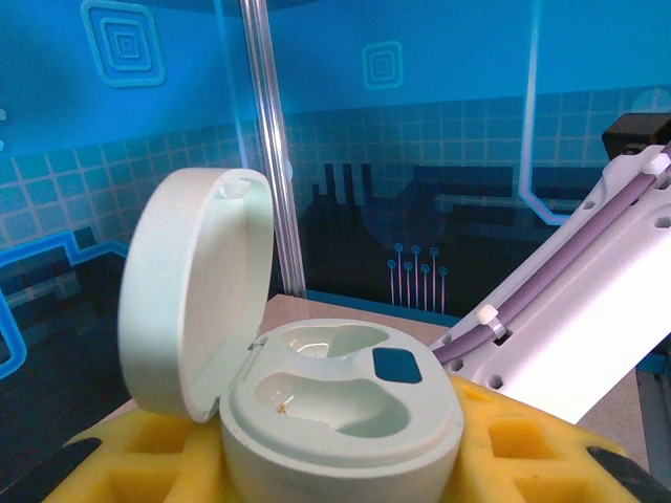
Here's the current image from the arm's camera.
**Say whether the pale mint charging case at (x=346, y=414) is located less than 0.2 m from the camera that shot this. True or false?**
True.

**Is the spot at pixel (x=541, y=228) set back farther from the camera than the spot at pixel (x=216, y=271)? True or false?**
True.

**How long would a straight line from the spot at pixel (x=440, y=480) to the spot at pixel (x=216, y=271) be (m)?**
0.051 m.

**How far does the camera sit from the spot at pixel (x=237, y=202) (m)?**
0.084 m.

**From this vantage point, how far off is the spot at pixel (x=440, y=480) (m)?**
0.056 m.

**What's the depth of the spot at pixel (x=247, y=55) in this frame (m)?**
0.806 m.

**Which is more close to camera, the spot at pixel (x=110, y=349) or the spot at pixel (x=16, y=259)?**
The spot at pixel (x=16, y=259).

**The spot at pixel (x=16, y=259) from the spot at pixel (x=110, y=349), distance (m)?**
0.193 m.

